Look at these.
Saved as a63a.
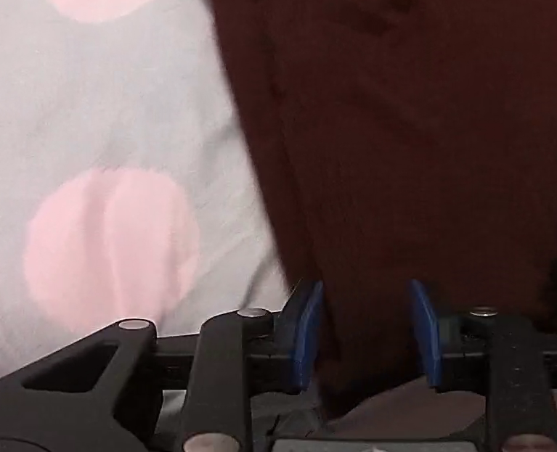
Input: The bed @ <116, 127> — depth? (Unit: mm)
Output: 216 mm.
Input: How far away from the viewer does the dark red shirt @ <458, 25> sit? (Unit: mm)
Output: 254 mm.
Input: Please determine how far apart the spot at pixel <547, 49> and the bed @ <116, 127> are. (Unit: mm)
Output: 224 mm.
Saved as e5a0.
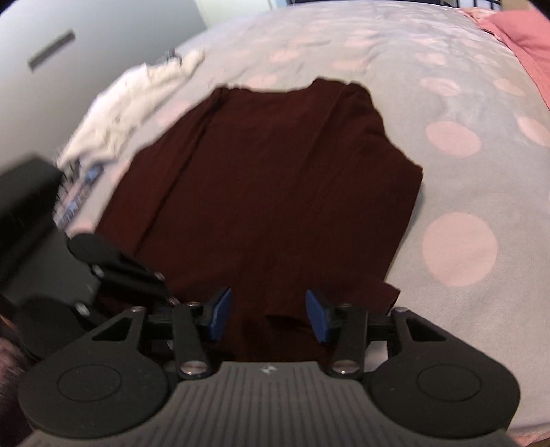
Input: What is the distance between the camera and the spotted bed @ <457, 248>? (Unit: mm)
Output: 166 mm.
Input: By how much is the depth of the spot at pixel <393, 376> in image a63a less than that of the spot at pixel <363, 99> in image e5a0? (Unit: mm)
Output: 86 mm.
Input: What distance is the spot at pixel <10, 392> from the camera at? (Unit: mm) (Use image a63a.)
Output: 76 mm.
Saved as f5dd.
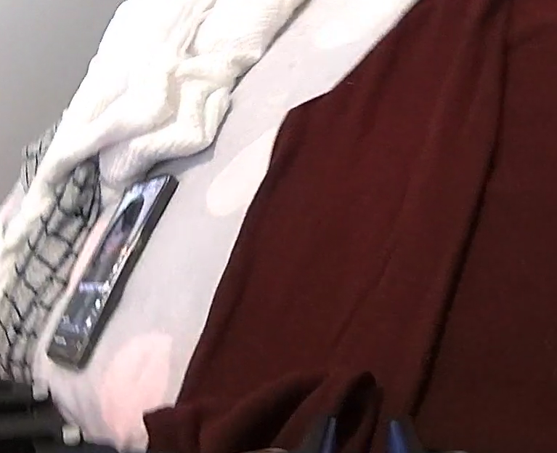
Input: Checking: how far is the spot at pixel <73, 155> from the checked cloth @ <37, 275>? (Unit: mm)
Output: 107 mm.
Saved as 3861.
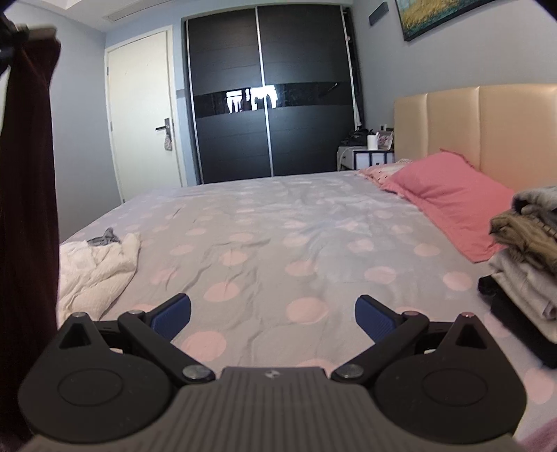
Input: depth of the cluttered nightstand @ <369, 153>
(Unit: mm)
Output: 1846 mm.
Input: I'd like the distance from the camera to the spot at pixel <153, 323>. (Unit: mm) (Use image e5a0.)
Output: 81 mm.
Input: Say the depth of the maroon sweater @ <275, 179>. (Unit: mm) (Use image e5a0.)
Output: 252 mm.
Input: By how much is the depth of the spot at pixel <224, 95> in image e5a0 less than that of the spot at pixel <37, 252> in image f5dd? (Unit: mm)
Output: 65 mm.
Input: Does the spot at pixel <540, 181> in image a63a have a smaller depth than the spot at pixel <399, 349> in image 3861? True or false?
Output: False.
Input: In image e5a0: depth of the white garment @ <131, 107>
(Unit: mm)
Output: 466 mm.
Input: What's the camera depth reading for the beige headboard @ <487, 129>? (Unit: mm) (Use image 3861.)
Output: 771 mm.
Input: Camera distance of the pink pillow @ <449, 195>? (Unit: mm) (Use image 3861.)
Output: 767 mm.
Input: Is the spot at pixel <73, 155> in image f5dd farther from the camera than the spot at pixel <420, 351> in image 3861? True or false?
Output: True.
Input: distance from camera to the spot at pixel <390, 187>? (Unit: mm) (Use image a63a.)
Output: 212 mm.
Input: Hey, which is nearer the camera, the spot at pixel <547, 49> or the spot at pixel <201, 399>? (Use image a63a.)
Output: The spot at pixel <201, 399>.
